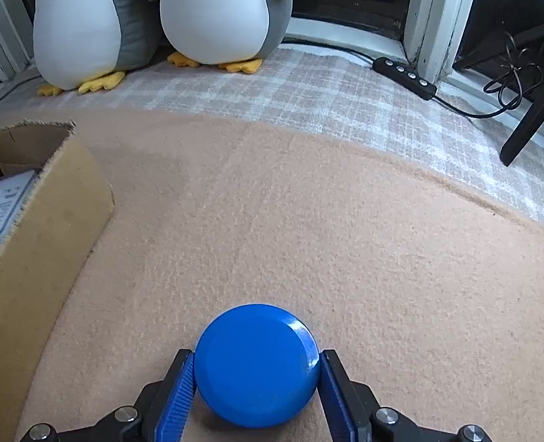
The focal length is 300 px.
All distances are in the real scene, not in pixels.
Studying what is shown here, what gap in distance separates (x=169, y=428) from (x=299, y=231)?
11.8 centimetres

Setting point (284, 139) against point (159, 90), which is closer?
point (284, 139)

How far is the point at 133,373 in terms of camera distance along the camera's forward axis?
120mm

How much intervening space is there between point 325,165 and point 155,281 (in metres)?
0.124

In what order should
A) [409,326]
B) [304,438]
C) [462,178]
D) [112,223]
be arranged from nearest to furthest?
[304,438]
[409,326]
[112,223]
[462,178]

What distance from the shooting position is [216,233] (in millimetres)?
163

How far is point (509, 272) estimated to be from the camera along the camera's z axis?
149mm

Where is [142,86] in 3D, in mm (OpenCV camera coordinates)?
(-127, -143, 269)

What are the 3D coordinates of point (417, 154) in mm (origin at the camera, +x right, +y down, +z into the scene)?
(108, -53, 205)

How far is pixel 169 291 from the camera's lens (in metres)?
0.144

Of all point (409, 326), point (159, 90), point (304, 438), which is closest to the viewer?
point (304, 438)

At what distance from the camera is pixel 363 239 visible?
0.160m

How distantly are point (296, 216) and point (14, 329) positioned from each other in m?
0.158

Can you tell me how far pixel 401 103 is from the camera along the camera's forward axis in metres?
0.242

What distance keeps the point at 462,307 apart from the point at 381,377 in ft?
0.206

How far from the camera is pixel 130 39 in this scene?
0.258 metres

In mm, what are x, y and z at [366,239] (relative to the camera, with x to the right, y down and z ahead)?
(52, 9, 160)

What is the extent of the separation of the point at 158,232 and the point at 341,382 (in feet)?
0.413

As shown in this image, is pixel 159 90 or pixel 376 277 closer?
pixel 376 277

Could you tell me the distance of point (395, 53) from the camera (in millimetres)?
283

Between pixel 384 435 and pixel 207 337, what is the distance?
0.074 meters

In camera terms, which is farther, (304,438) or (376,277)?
(376,277)

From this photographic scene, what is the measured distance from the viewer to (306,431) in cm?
10.6
